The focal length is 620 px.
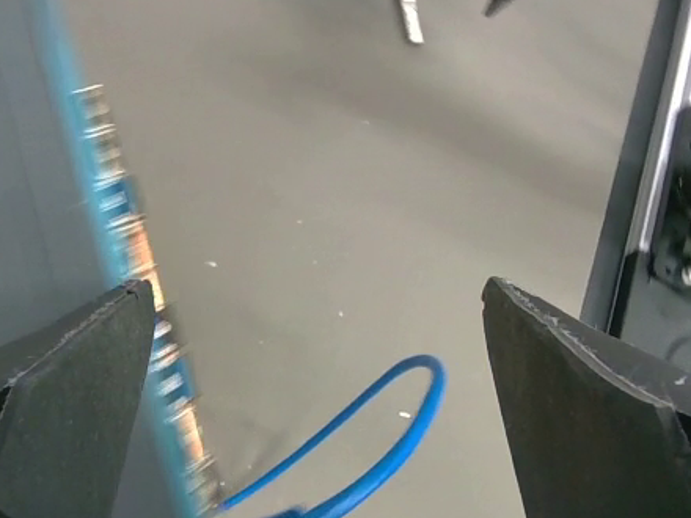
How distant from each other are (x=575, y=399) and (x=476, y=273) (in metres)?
0.43

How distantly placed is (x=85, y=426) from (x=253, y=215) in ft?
1.25

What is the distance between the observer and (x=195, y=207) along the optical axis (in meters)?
0.47

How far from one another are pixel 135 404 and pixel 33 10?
11.2 centimetres

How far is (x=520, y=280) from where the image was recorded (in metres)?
0.54

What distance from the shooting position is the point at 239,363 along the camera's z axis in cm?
45.4

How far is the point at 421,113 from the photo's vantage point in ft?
1.81

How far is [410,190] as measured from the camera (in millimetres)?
529

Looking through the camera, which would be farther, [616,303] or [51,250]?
[616,303]

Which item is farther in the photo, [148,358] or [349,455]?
[349,455]

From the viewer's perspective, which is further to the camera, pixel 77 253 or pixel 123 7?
pixel 123 7

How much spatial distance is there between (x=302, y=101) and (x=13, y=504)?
469mm

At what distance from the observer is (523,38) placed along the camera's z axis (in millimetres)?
608

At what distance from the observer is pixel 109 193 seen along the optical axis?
0.16 meters

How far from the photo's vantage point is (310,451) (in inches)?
17.84

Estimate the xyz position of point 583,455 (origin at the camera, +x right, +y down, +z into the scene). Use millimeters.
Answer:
(36, 30, 98)

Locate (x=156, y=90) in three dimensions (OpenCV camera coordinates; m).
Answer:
(-0.155, -0.138, 0.485)
